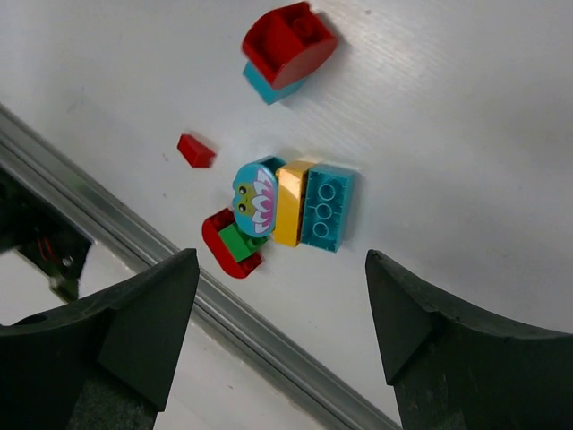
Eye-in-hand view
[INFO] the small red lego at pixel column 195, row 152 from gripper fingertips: 7.6 inches.
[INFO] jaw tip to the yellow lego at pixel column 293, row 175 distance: 4.9 inches.
